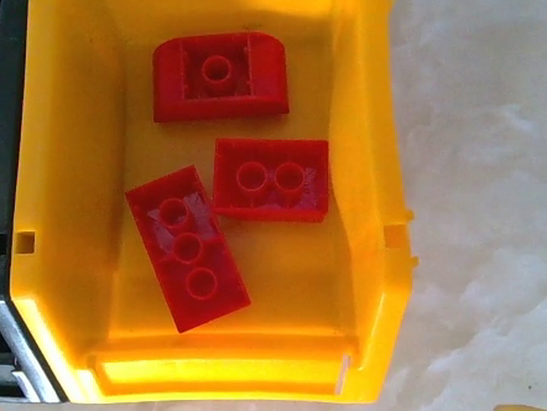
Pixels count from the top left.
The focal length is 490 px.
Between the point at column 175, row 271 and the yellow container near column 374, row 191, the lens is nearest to the yellow container near column 374, row 191.
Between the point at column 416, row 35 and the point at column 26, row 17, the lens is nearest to the point at column 26, row 17.
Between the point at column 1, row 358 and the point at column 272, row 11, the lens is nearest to the point at column 1, row 358.
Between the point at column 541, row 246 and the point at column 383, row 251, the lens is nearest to the point at column 383, row 251.
